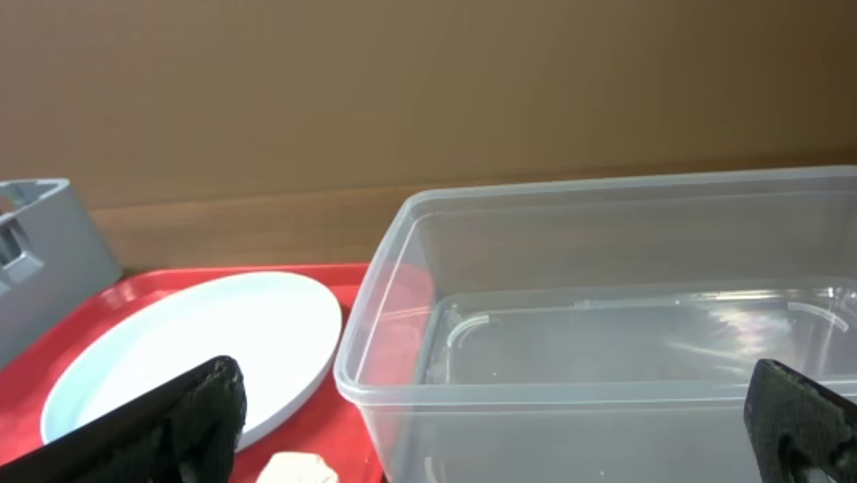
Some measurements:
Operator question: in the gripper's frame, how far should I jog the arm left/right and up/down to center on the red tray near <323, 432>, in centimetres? 10.4 to the left / 19.0 down
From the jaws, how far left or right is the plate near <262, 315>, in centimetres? 18.1 to the left
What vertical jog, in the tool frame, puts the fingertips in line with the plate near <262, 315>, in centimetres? 18.3 down
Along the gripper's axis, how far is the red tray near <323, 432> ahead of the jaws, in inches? 5.9
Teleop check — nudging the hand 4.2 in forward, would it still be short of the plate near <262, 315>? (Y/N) Y.
